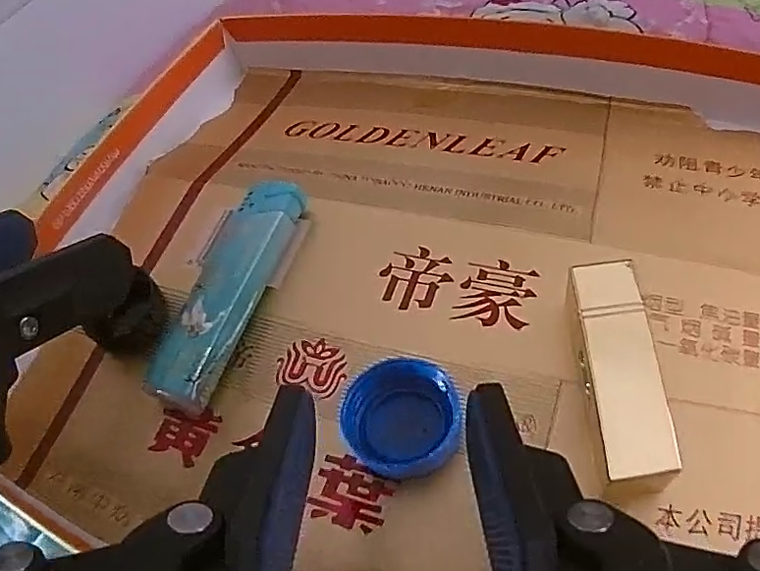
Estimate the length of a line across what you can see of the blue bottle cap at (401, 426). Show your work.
Physical size ≈ 3.2 cm
Edge pixels: (401, 356), (401, 481)
Apparent size = 481 - 356 = 125 px
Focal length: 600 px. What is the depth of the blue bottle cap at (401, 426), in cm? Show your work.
Depth = focal length * physical size / apparent size = 600 * 3.2 / 125 = 15.4 cm
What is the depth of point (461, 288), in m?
0.181
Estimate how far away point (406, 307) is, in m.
0.180
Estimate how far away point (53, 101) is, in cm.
28.1
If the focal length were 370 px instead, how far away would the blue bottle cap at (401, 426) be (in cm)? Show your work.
Depth = focal length * physical size / apparent size = 370 * 3.2 / 125 = 9.5 cm
